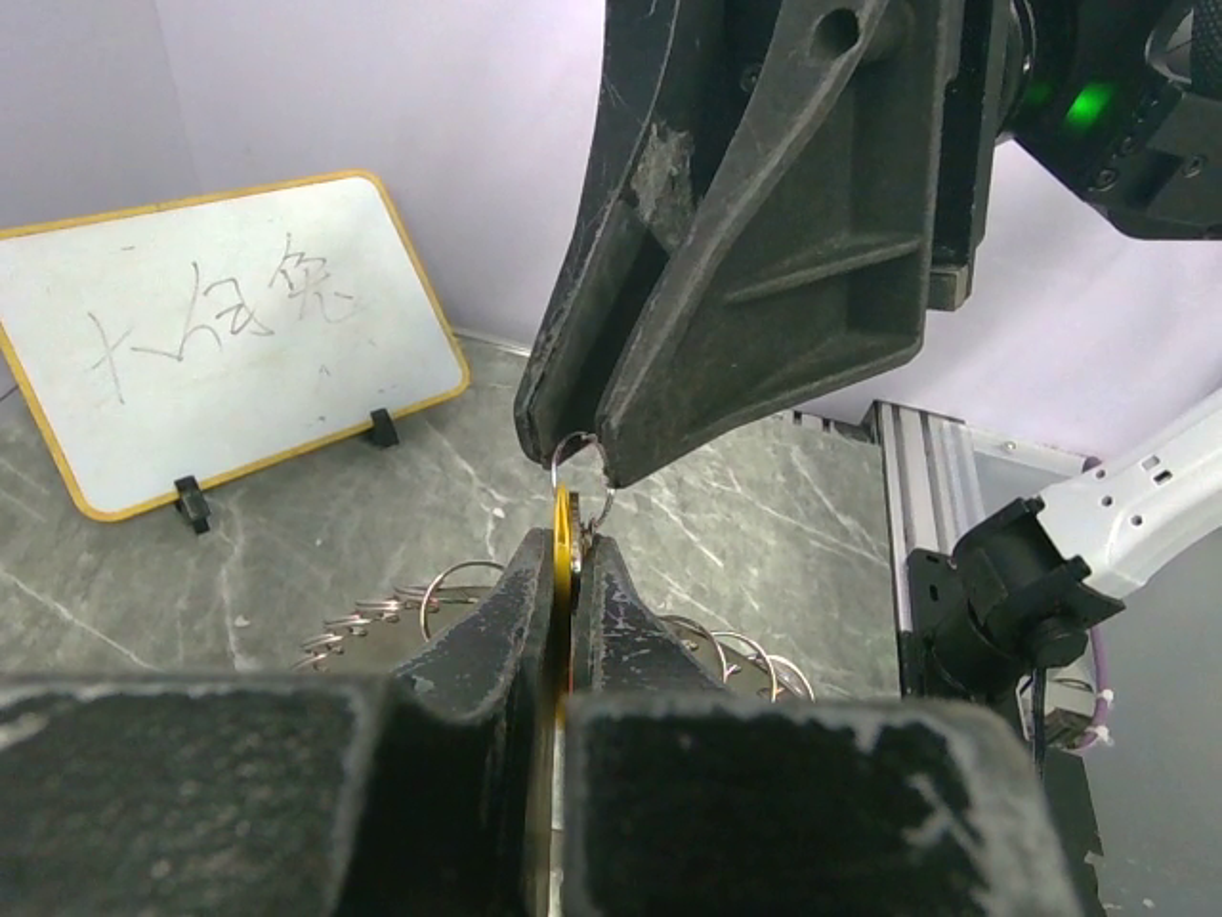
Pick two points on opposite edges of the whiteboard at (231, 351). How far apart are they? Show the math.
True span ≈ 21.0 cm
Edges: (177, 202), (272, 461)
Span in pixels = √((272 − 177)² + (461 − 202)²) = 276 px
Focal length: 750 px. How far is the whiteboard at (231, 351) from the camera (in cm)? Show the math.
Distance from the camera = focal length × true span / span in pixels = 750 × 21.0 / 276 = 57.1 cm
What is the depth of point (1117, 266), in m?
0.618
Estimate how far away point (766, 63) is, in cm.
12.5
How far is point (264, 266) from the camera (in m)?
0.582
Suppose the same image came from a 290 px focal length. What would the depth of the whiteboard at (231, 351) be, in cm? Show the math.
Distance from the camera = focal length × true span / span in pixels = 290 × 21.0 / 276 = 22.1 cm
